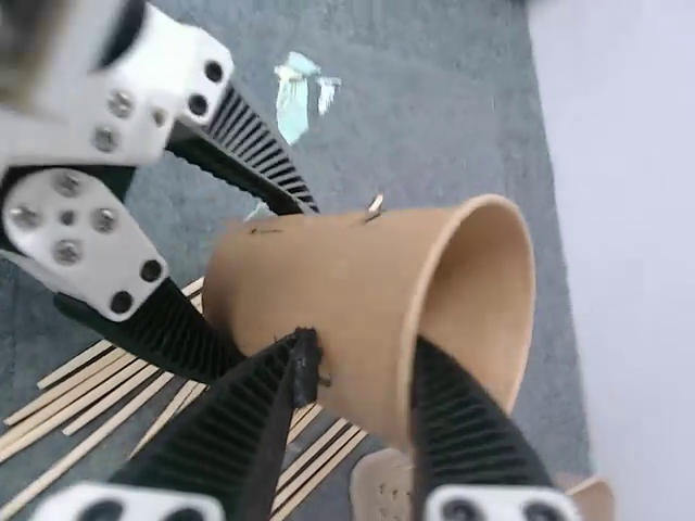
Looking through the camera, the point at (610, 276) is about 0.495 metres away.
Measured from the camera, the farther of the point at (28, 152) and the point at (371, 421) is the point at (371, 421).
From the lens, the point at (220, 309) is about 0.165 metres away.
